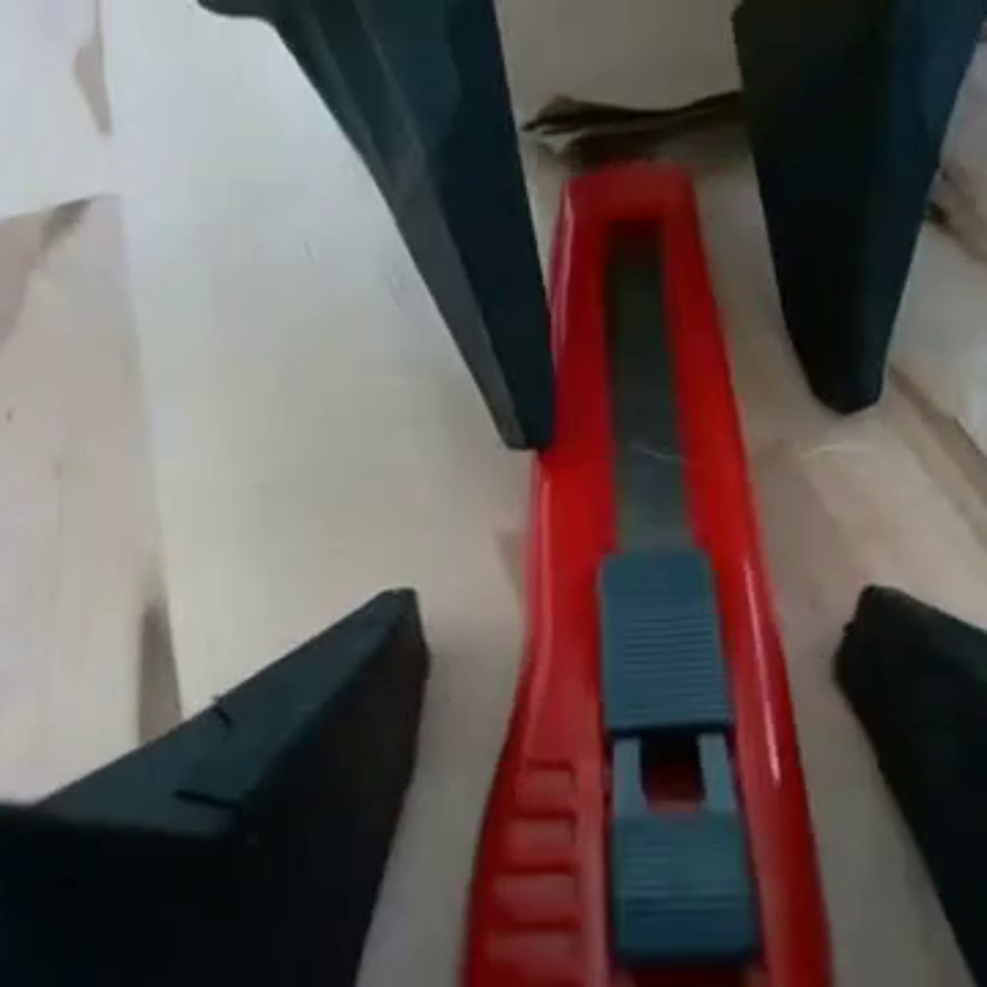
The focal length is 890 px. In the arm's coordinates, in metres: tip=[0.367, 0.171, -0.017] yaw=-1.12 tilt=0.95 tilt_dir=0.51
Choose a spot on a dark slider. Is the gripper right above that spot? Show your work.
Dark slider: pixel (662, 684)
Spot straight below the gripper: (668, 645)
Gap right in the image ~ -0.001 m
Gap up in the image ~ -0.011 m
Image right, in the arm's axes = (cos(yaw), sin(yaw)) = (cos(-1.12), sin(-1.12)) = (0.436, -0.900)
Image up, in the arm's axes = (-sin(yaw), cos(yaw)) = (0.900, 0.436)
Move = gap right * image right + gap up * image up = -0.001 * (0.436, -0.900) + (-0.011) * (0.900, 0.436) = (-0.010, -0.004) m
New position = tip + move = (0.367, 0.171) + (-0.010, -0.004) = (0.357, 0.167) m
Distance to move = sqrt((-0.010)**2 + (-0.004)**2) = 0.011 m
Lined up (within 0.02 m)? 0.011 < 0.02, so yes
